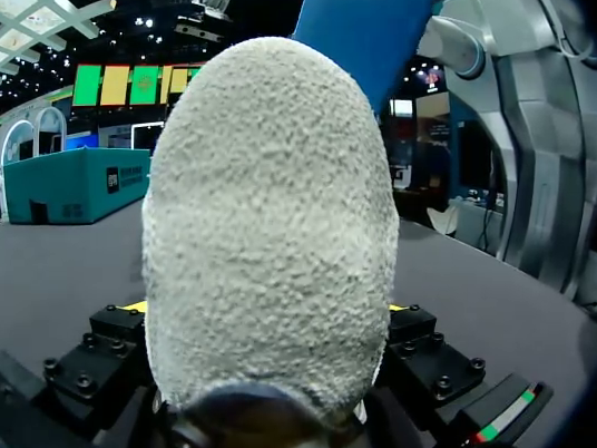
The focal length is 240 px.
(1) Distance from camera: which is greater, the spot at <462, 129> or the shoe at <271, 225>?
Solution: the spot at <462, 129>
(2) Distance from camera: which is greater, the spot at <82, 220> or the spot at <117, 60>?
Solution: the spot at <117, 60>
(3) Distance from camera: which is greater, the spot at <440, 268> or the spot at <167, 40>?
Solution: the spot at <167, 40>
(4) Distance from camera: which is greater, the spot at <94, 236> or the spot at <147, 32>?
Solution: the spot at <147, 32>
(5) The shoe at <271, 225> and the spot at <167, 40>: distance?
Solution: approximately 596.5 centimetres
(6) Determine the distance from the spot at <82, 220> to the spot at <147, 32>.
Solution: approximately 575.6 centimetres
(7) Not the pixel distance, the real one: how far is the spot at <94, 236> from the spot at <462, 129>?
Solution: approximately 151.2 centimetres
